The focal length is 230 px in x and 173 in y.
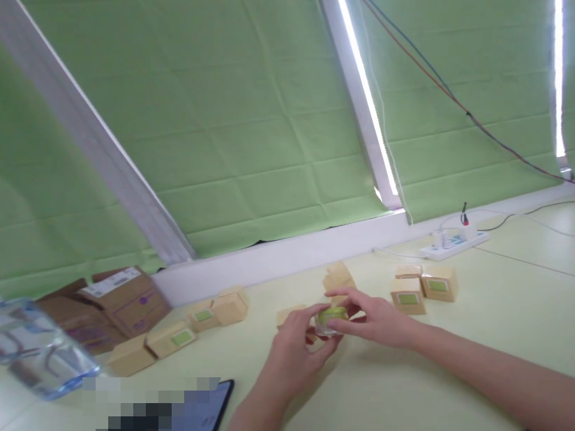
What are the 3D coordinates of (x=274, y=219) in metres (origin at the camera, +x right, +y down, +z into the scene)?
(-0.038, 0.021, 0.869)

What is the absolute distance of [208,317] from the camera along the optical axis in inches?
21.93

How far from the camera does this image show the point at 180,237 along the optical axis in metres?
0.858

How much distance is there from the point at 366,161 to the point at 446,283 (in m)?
0.621

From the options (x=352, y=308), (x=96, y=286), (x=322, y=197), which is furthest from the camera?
(x=322, y=197)

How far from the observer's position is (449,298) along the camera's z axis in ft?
1.123

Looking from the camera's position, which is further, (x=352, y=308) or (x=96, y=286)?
(x=96, y=286)

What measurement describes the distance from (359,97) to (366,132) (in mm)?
132

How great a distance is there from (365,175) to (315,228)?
316 mm

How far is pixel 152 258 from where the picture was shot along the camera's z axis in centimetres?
89.3

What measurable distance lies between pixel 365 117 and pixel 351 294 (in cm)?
74.9

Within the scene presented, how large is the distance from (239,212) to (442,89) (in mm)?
873

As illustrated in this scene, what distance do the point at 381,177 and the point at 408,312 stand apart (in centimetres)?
61.8

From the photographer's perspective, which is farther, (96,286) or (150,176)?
(150,176)

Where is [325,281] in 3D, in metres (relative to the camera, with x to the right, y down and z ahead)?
(0.084, 0.195, 0.485)

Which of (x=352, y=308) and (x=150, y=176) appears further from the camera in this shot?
(x=150, y=176)

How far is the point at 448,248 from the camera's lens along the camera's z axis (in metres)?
0.524

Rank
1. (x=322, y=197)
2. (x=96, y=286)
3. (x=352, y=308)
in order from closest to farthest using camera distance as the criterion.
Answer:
(x=352, y=308), (x=96, y=286), (x=322, y=197)

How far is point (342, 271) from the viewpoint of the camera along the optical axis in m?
0.473

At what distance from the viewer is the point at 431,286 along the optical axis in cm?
36.2

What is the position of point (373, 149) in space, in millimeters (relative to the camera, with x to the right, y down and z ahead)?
(300, -307, 774)

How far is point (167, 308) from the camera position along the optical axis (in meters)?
0.774

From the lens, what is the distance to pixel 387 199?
31.47 inches
